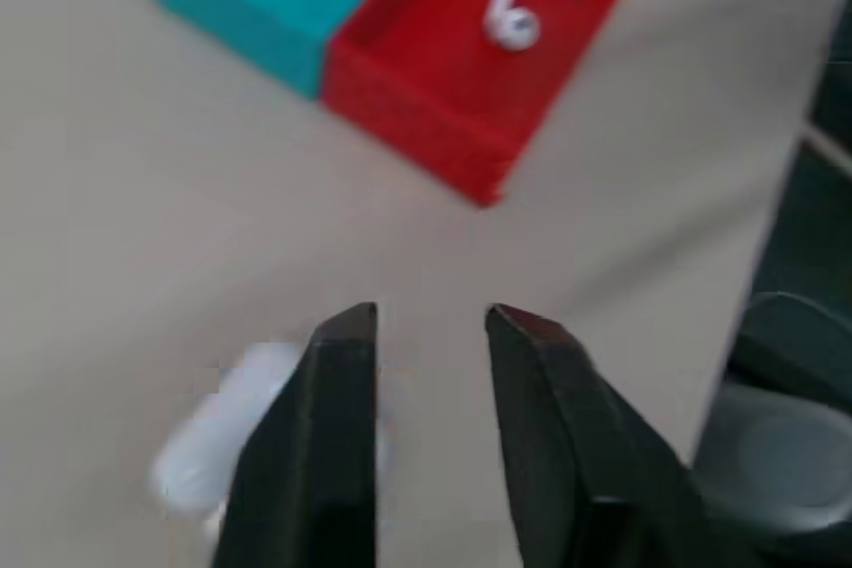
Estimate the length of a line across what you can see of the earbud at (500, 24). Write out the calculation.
Real size ≈ 1.7 cm
Edge pixels: (487, 34), (525, 8)
Apparent size = √((525 - 487)² + (34 - 8)²) = 46 px
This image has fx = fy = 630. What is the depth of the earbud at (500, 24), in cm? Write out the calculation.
Depth = focal length × real size / apparent size = 630 × 1.7 / 46 = 23.3 cm
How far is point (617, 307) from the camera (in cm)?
21.9
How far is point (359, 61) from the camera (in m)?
0.193
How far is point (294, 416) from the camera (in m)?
0.072
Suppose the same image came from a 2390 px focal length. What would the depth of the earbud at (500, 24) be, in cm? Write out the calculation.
Depth = focal length × real size / apparent size = 2390 × 1.7 / 46 = 88.3 cm
